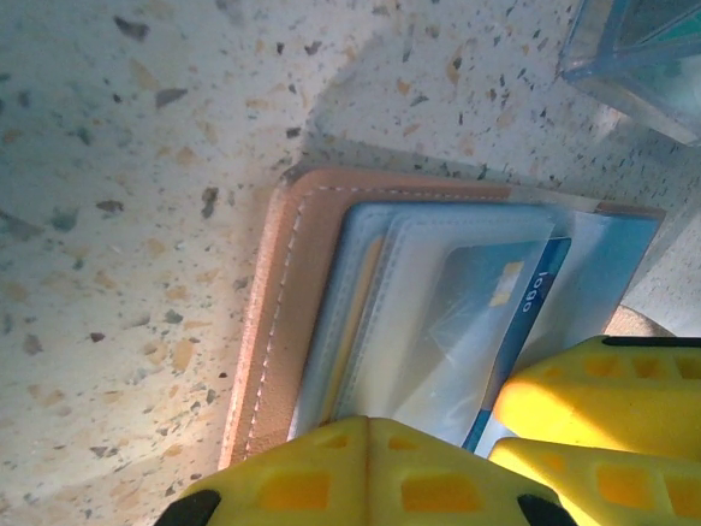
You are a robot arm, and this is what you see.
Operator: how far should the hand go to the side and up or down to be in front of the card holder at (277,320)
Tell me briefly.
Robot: Go 1.4 cm to the left and 3.4 cm up.
